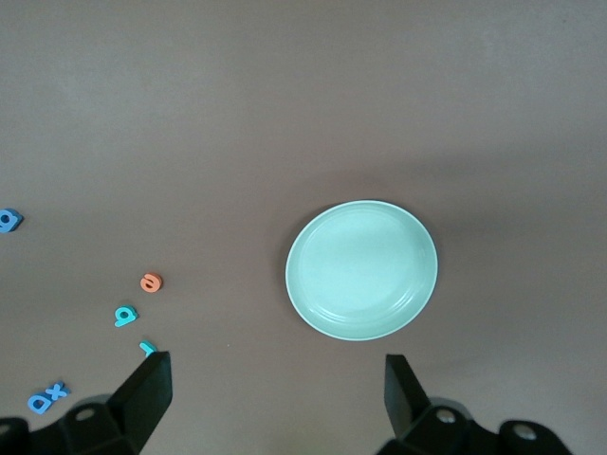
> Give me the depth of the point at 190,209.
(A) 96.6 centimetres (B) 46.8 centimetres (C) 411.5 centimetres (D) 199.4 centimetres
B
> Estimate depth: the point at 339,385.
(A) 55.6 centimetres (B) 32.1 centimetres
A
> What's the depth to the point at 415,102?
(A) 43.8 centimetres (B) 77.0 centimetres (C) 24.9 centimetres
A
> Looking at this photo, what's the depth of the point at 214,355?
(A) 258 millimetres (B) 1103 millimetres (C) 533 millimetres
C
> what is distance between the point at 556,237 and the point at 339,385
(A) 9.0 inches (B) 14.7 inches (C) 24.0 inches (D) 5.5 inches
B
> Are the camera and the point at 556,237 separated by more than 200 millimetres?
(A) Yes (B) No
A
